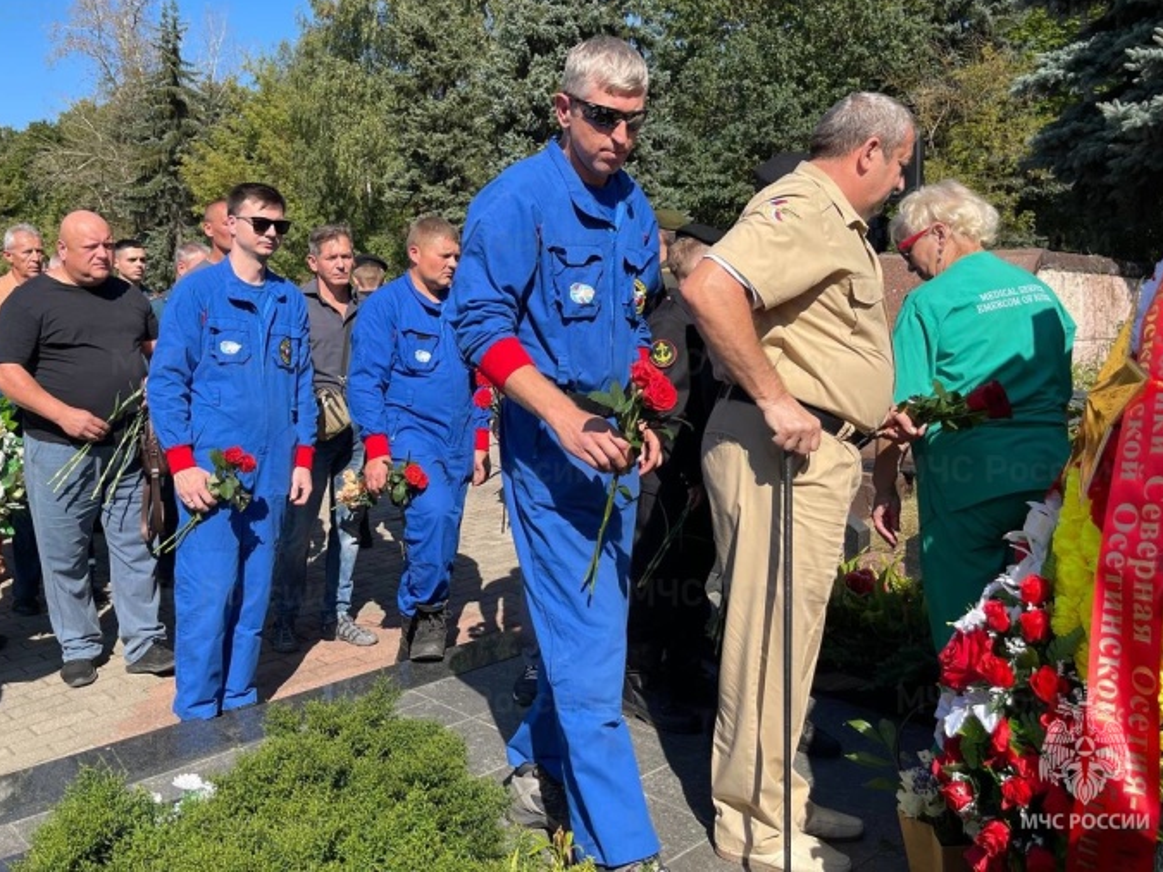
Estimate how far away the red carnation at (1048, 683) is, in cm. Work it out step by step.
Endpoints: (1036, 668), (1057, 704)
Actual size: about 9.5 cm
Size in the image = sqrt((1057 - 1036)^2 + (704 - 668)^2) = 42 px
Focal length: about 1090 px
Distance from the camera = focal length * actual size / size in the image = 1090 * 9.5 / 42 = 246.5 cm
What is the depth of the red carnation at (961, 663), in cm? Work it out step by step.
Endpoints: (960, 630), (960, 690)
Actual size: about 15.0 cm
Size in the image = 690 - 630 = 60 px
Distance from the camera = focal length * actual size / size in the image = 1090 * 15.0 / 60 = 272.5 cm
